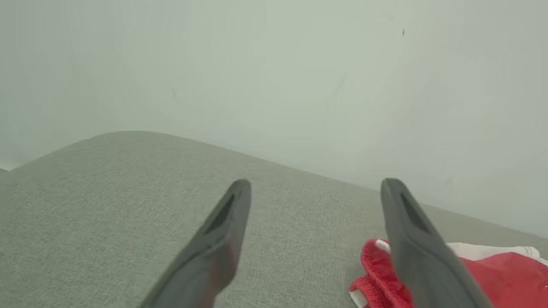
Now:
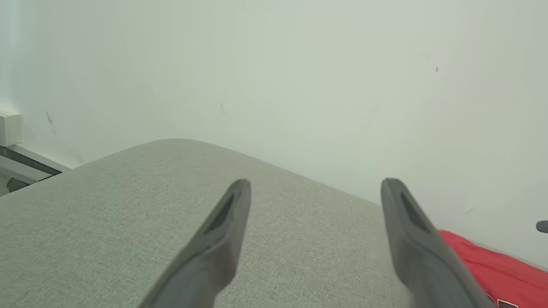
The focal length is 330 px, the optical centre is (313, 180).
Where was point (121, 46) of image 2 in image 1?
[51, 31]
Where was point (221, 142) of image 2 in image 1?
[176, 129]
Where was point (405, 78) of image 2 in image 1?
[369, 42]
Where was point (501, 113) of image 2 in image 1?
[473, 73]
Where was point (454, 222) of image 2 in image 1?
[432, 193]
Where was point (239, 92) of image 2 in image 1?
[190, 72]
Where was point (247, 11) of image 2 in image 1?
out of view
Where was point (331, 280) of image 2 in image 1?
[296, 279]
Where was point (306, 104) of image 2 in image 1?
[264, 80]
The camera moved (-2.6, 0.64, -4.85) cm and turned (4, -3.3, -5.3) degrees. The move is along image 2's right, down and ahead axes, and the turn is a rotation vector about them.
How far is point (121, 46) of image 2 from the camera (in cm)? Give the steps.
Match in image 1: (51, 31)
Lens distortion: too large to triangulate
Depth ~ 76.0 cm
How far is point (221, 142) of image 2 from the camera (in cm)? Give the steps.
Match in image 1: (176, 129)
Lens distortion: small
Without the rotation = (176, 129) rotated by (-4, 3.3, 5.3) degrees = (203, 142)
Disparity in x = 203 - 221 = -18 px
Pixels from centre = 203 - 313 = -110 px
Depth = (focal length * move right - pixels from centre * move ahead) / disparity = (330 * (-2.6) - (-110) * (-4.85)) / (-18) = (-858 - 533.5) / (-18) = -1391.5 / (-18) = 77.3 cm
